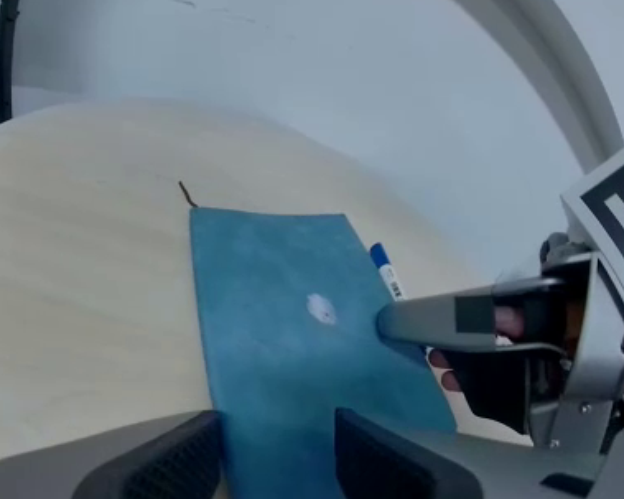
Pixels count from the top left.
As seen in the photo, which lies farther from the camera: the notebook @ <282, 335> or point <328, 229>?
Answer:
point <328, 229>
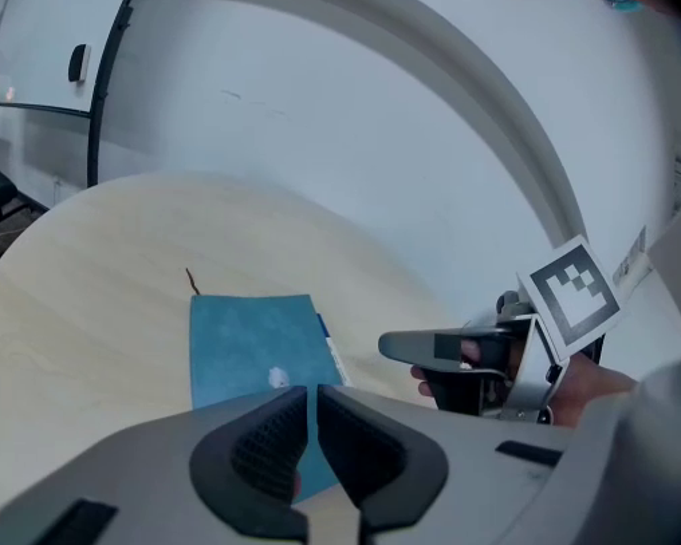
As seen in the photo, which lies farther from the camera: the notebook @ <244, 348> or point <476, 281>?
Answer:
point <476, 281>
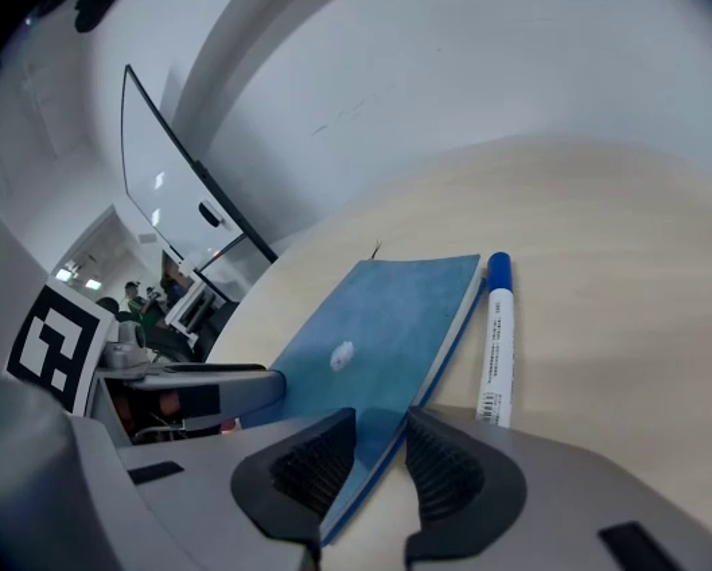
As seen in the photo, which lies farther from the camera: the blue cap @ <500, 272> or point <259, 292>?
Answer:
point <259, 292>
